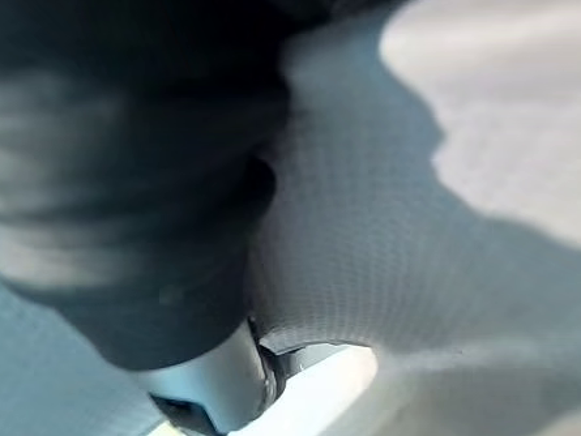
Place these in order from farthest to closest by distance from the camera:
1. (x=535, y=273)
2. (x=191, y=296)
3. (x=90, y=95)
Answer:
(x=535, y=273)
(x=191, y=296)
(x=90, y=95)

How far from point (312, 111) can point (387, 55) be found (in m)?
0.01

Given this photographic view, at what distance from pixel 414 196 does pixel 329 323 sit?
4.9 cm

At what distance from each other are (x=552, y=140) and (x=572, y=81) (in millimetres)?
11

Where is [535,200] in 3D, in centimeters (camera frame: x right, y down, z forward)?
(5.2, -0.4, 8.1)

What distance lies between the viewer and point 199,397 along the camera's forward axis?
0.08 metres

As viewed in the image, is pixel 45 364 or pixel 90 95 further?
pixel 45 364

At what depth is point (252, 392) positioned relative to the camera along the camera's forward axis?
0.291ft

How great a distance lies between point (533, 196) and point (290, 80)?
56 mm

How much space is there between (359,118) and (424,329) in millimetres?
78

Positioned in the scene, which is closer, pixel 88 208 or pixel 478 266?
pixel 88 208

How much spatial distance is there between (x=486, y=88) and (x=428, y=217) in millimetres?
30

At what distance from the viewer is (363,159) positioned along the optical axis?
7.6 centimetres

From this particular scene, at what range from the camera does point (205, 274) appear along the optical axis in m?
0.06

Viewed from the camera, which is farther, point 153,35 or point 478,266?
point 478,266

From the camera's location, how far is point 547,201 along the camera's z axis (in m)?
0.08

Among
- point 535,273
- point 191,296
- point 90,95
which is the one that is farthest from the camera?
point 535,273

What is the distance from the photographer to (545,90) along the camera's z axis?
66 mm

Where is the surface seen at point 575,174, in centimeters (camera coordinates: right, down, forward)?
(5.7, -0.9, 7.7)

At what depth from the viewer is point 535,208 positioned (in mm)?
83

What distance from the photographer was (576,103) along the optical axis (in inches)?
2.66

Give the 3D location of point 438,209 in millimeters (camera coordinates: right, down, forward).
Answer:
(33, -2, 85)

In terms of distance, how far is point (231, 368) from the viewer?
8.0cm
